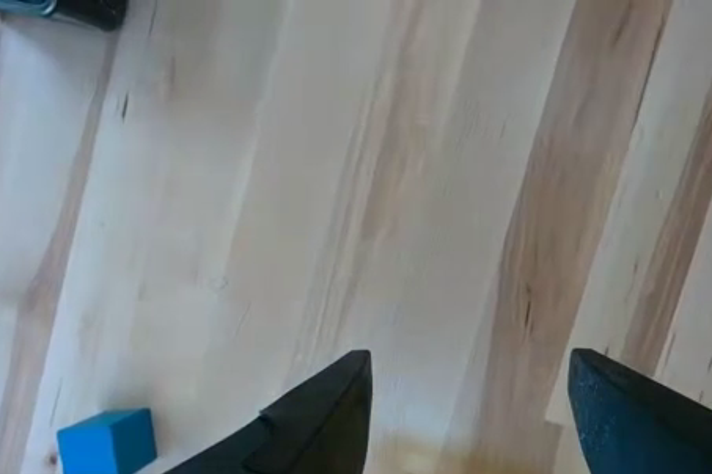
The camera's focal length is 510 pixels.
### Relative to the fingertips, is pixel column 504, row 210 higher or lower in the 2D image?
higher

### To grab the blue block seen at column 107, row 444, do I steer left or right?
left

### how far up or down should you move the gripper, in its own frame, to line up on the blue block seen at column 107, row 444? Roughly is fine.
10 cm down

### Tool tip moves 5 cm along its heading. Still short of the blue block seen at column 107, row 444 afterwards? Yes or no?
yes

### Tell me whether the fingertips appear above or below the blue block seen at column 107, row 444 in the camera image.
above

